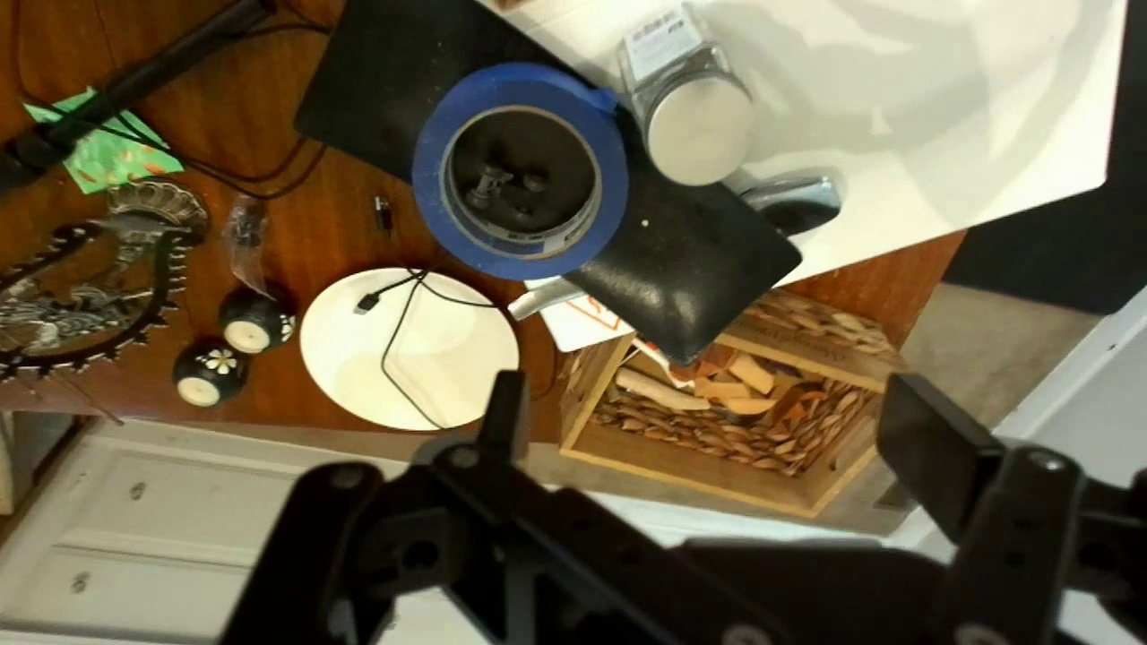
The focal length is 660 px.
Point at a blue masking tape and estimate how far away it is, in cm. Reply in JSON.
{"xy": [515, 83], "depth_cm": 30.0}
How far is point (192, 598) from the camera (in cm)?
161.3
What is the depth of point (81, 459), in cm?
181.1
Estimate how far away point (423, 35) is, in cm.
30.5
